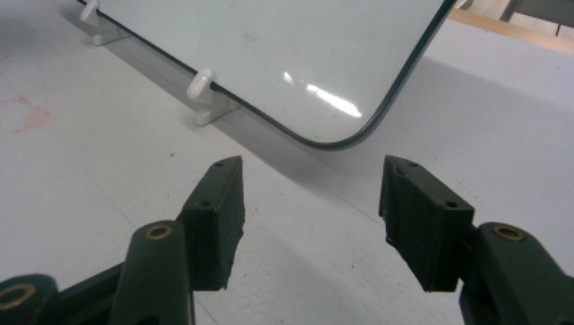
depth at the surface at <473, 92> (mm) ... 249
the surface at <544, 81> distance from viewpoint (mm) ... 262
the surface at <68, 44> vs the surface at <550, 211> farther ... surface at <68, 44>
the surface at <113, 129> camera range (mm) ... 211
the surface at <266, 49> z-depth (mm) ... 183
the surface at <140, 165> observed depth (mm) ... 189
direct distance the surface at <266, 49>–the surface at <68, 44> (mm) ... 232
